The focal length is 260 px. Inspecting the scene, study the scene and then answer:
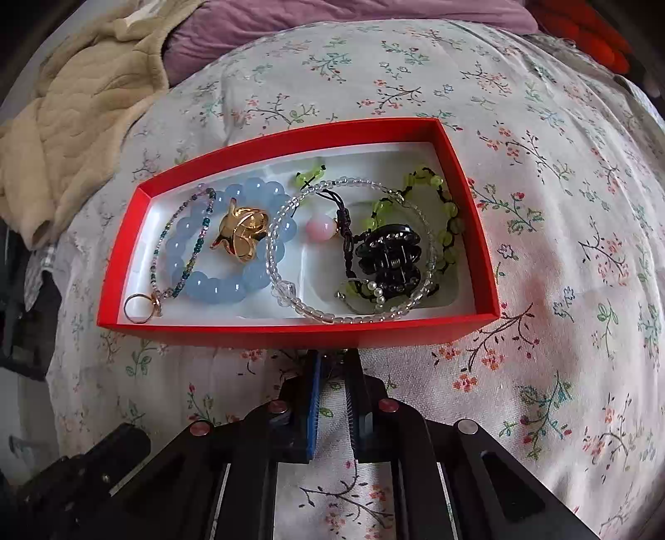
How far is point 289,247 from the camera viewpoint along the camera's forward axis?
0.105 m

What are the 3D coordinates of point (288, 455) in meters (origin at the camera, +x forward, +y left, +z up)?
(0.065, 0.013, -0.049)

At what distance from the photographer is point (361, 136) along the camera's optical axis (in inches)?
4.06

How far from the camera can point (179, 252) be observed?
0.114 m

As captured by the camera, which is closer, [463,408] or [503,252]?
[463,408]

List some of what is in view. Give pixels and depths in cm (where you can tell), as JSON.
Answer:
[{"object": "blue bead bracelet", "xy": [233, 286]}, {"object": "red box", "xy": [290, 330], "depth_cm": 7.7}, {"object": "gold clip", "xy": [243, 234], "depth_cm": 10.3}, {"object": "green bead bracelet", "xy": [447, 216]}, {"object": "beige blanket", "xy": [70, 116]}, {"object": "clear bead bracelet", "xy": [332, 317]}]

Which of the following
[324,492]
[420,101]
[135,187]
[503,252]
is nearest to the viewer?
[324,492]

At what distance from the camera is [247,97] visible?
18.6 centimetres

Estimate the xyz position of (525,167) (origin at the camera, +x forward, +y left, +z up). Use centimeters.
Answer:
(12.5, -13.2, 8.7)

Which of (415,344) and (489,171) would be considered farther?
(489,171)

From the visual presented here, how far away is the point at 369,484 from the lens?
9.5 cm

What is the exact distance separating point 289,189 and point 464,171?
11.3cm

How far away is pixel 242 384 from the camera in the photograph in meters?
0.127

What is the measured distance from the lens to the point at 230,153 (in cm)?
11.1

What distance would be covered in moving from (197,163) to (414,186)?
113 mm

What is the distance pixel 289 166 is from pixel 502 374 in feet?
0.480

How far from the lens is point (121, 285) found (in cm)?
11.1

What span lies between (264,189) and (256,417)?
0.325 ft
